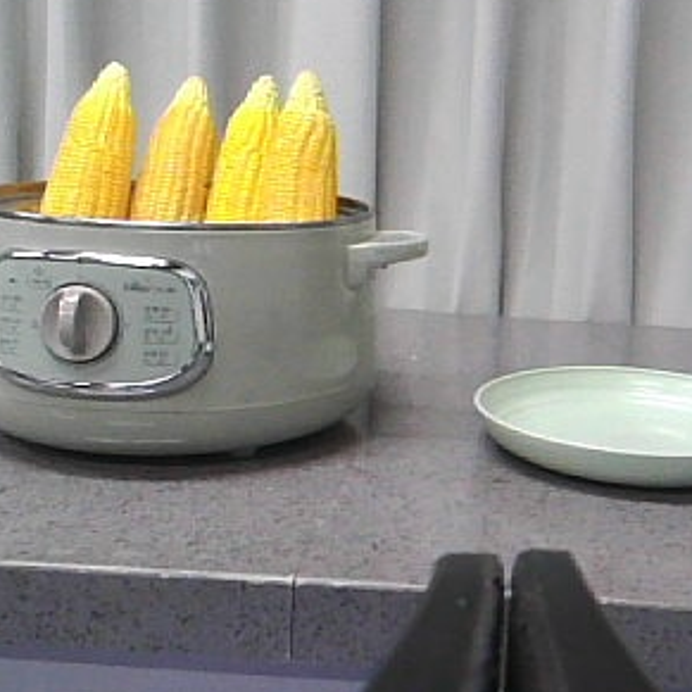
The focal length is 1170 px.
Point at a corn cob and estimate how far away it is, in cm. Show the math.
Location: (96, 155)
Opposite edges: (64, 132), (134, 155)
Size in pixels = √((134 - 64)² + (155 - 132)²) = 74 px
True size ≈ 4.5 cm
Distance from the camera = focal length × true size / size in pixels = 1170 × 4.5 / 74 = 71.1 cm
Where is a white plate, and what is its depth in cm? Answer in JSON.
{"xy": [609, 424], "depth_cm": 75.3}
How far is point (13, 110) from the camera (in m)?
1.122
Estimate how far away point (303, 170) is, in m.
0.737
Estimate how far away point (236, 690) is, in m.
0.527
